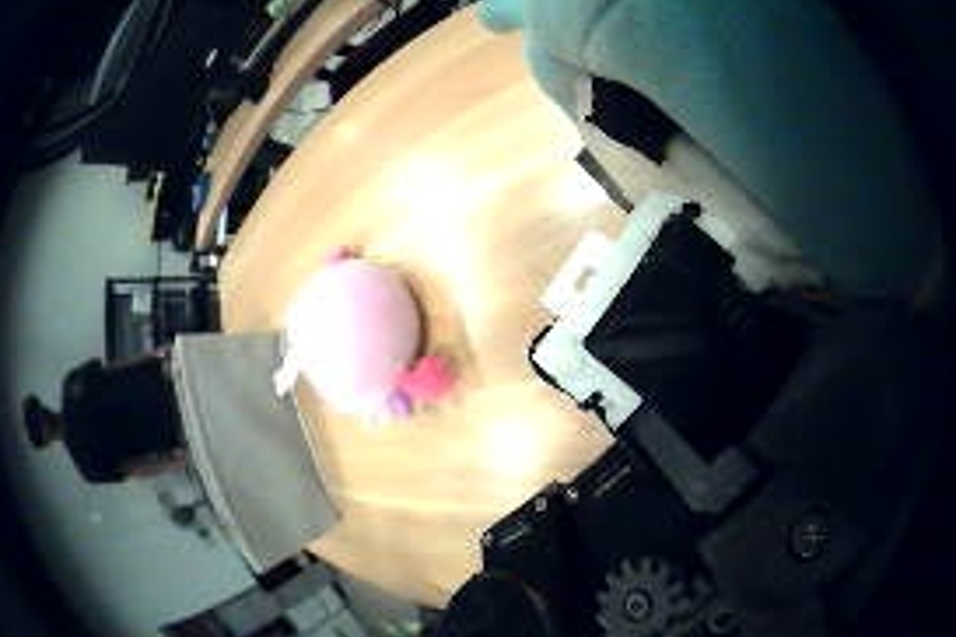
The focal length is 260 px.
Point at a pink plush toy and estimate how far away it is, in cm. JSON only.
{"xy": [355, 327], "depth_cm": 17.2}
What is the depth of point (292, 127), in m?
1.782
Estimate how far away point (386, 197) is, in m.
0.253
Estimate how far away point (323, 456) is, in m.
0.339
